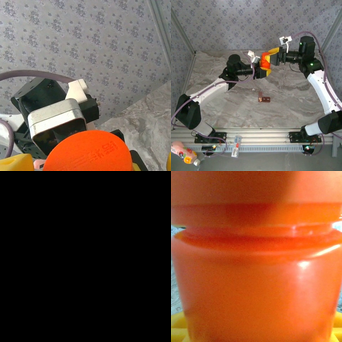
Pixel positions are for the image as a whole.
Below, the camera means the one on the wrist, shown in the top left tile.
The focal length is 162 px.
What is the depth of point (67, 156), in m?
0.089
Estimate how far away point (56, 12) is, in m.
0.635
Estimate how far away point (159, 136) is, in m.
0.591
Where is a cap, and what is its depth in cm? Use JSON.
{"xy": [87, 159], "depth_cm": 8.6}
